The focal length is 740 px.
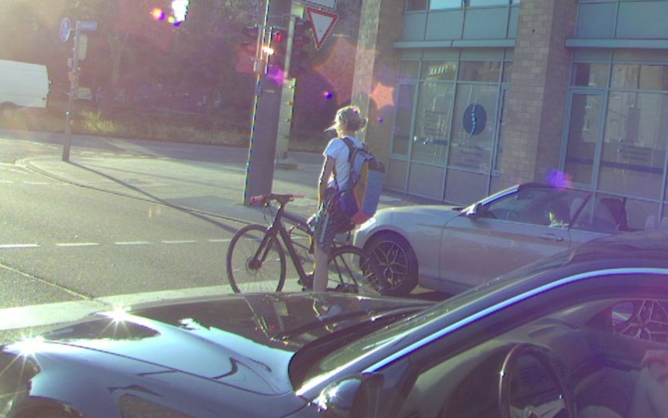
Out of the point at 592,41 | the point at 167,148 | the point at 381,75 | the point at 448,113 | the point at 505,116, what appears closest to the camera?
the point at 592,41

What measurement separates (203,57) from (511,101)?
4440cm

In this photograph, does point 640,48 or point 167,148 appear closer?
point 640,48

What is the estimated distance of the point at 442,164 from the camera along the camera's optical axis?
17207 mm

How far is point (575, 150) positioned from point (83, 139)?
2140cm

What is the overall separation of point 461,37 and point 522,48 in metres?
2.62

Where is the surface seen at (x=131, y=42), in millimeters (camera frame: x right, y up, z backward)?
(-13439, 10821, -51344)

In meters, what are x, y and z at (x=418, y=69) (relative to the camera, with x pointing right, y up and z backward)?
(2.21, 3.48, -18.77)

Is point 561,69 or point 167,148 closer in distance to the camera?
point 561,69

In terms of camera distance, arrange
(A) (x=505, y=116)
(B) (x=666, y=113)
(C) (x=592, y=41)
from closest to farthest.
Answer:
(B) (x=666, y=113)
(C) (x=592, y=41)
(A) (x=505, y=116)

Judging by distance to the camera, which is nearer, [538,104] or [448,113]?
[538,104]

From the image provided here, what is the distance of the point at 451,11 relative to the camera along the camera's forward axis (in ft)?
55.4

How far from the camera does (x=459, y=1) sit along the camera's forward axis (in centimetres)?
1897

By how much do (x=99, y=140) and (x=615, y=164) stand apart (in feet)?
72.9

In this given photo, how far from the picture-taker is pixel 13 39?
7518 cm

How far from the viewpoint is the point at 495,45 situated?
1536cm

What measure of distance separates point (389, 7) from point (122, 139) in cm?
1759

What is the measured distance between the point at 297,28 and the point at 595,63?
11526 mm

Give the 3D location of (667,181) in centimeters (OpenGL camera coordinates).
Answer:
(600, 46, -1260)

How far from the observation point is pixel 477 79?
1929 centimetres

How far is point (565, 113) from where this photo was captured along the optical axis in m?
14.2

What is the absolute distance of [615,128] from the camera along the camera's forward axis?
1353cm

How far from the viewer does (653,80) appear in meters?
14.6
